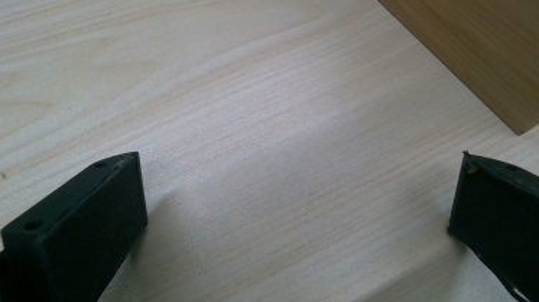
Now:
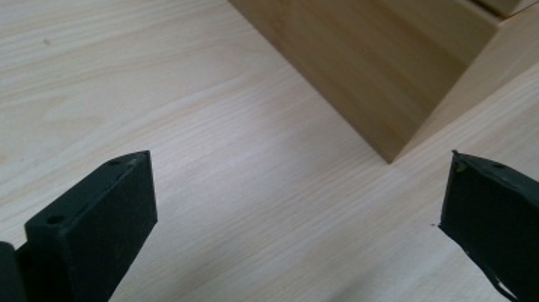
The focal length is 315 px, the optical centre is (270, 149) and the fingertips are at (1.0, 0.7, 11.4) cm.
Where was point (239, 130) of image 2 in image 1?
[321, 83]
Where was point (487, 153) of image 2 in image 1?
out of view
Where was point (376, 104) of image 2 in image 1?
[517, 53]
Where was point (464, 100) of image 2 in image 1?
out of view
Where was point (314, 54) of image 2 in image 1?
out of view
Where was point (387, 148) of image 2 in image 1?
[520, 114]
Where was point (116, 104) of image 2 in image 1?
[173, 48]
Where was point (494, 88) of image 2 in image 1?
out of view
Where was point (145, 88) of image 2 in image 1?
[206, 30]
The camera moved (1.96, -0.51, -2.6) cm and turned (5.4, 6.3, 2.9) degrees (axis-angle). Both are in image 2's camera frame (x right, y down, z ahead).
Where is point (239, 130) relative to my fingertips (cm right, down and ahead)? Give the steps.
Match in image 1: (321, 83)
Lens distortion: small
With the camera's turn undone = (321, 83) rotated by (-5.4, -6.3, -2.9) degrees = (283, 112)
Shift in x = 283 - 239 = 44 px
Pixels from centre = 283 - 270 = 13 px
Depth = (focal length · move right - pixels from centre · move ahead) / shift = (315 · 1.96 - 13 · (-2.6)) / 44 = (617.4 - (-33.8)) / 44 = 651.2 / 44 = 14.8 cm
Right of the camera = (x - centre x) · depth / focal length = (239 - 270) · 14.8 / 315 = -1.5 cm
Down from the camera = (y - centre y) · depth / focal length = (130 - 149) · 14.8 / 315 = -0.9 cm
From the fingertips = (right, down, depth) - fingertips = (-1.5, -0.9, 14.8) - (1.0, 0.7, 11.4) = (-2.5, -1.6, 3.4) cm
If I closed now, would that point be between the fingertips? no
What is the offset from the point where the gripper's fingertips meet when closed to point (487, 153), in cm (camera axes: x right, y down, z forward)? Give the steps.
Match in image 1: out of view, so can't triangulate
Depth ≈ 15.0 cm
Right of the camera ≈ 10.5 cm
Down from the camera ≈ 0.2 cm
From the fingertips = (right, down, depth) - fingertips = (10.5, 0.2, 15.0) - (1.0, 0.7, 11.4) = (9.5, -0.5, 3.6) cm
If I closed now, would that point be between the fingertips? no
